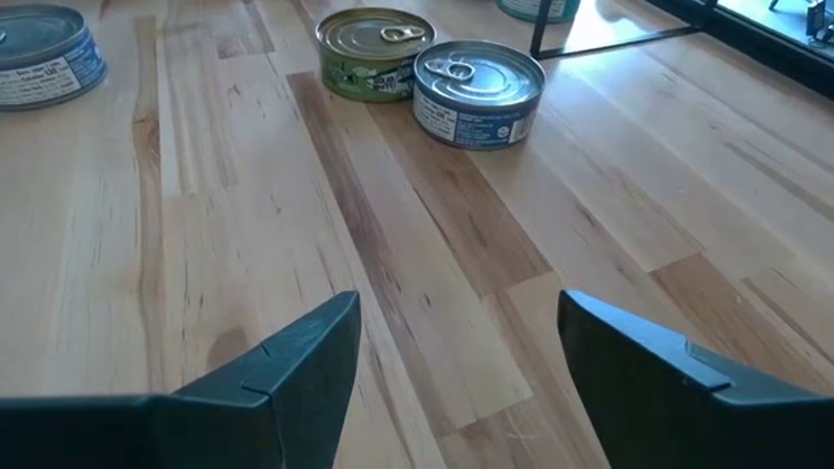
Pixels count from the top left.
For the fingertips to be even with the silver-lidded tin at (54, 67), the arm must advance 19.2 cm.
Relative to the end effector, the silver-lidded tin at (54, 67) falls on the left.
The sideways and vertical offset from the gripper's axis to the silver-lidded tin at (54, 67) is 24.7 cm left and 6.2 cm up.
